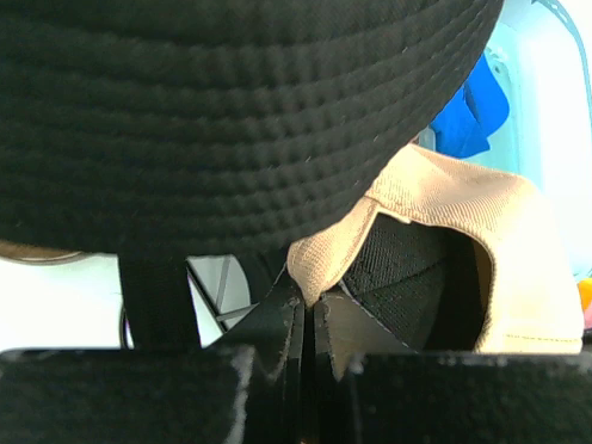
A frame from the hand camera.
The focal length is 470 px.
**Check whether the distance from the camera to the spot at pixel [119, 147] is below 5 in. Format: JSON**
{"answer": true}

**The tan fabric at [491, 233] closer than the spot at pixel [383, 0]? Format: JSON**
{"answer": false}

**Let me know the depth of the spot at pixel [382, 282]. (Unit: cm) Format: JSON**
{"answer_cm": 13.7}

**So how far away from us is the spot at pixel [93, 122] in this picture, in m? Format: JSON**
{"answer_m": 0.065}

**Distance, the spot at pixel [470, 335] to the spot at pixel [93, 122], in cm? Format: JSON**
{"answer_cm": 12.3}

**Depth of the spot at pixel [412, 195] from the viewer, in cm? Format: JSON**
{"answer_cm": 13.0}

